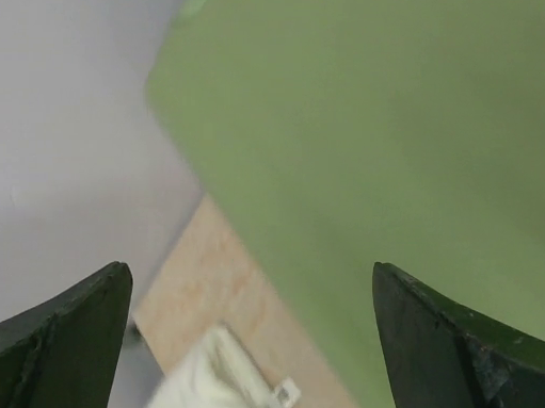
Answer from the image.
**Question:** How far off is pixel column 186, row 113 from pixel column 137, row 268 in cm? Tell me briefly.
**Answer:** Looks like 38.9 centimeters.

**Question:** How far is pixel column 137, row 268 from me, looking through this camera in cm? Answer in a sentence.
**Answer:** I'd say 69.0 centimeters.

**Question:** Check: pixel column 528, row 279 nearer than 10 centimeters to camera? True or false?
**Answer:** False.

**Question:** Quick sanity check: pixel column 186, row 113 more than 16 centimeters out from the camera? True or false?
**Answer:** True.

